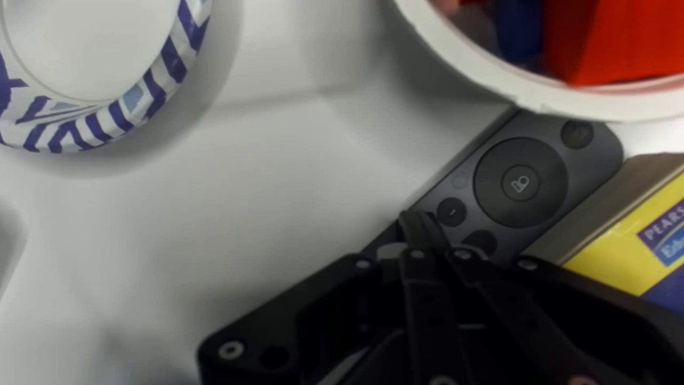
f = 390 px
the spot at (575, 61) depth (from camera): 11.8 cm.
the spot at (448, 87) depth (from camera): 17.8 cm.
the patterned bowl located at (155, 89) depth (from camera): 15.6 cm.
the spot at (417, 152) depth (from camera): 18.1 cm.
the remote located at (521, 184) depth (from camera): 17.2 cm.
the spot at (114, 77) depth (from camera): 19.3 cm.
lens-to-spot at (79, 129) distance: 16.0 cm.
